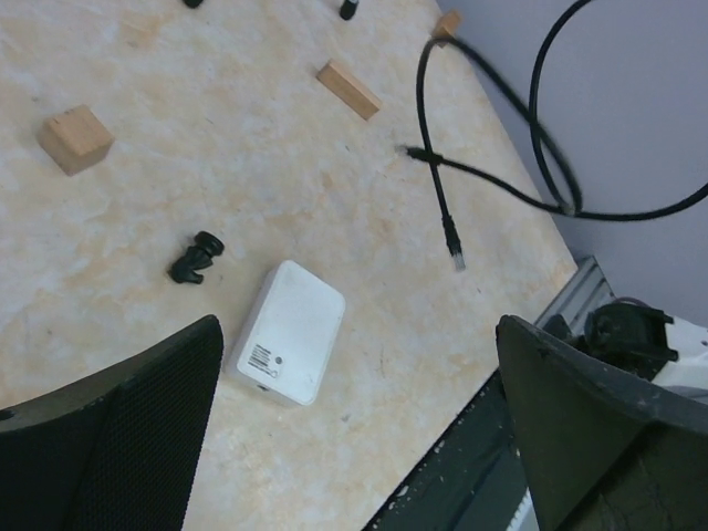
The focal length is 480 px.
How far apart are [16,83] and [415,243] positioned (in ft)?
1.256

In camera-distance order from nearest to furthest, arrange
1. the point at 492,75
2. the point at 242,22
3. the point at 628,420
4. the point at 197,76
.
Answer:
the point at 628,420
the point at 197,76
the point at 242,22
the point at 492,75

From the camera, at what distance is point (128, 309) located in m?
0.326

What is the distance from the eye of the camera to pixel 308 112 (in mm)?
501

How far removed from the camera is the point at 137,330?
325mm

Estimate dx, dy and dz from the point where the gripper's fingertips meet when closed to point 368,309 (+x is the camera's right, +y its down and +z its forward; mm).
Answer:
(13, 23, 315)

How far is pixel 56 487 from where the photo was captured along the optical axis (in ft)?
0.224

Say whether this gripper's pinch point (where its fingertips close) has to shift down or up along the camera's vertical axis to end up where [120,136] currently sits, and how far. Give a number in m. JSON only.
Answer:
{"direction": "up", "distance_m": 0.117}

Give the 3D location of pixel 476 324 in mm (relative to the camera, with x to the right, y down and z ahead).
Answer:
(144, 70, 562)

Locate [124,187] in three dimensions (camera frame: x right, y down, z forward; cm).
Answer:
(-16.8, -5.7, 35.1)

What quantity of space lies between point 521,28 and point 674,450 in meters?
0.845

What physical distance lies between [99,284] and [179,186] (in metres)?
0.102

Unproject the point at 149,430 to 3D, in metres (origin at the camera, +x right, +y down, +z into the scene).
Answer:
(-0.042, 0.034, 0.098)

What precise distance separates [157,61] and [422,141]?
0.332 metres

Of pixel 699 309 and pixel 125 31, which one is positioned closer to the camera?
pixel 125 31

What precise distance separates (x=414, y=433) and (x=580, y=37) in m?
0.643

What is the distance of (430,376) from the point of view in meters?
0.487

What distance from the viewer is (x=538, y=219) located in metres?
0.753

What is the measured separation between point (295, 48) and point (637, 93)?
518 mm

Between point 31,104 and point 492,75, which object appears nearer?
point 31,104

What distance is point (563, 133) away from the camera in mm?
785

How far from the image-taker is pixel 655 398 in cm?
8.1

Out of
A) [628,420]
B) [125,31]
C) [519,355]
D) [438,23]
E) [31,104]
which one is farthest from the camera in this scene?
[438,23]

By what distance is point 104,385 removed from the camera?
9.0 cm

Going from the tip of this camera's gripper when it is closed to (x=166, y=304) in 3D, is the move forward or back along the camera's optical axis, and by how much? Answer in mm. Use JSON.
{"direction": "forward", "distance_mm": 194}

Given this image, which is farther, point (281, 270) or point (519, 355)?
point (281, 270)

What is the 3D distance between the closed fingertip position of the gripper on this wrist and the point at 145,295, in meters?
0.238
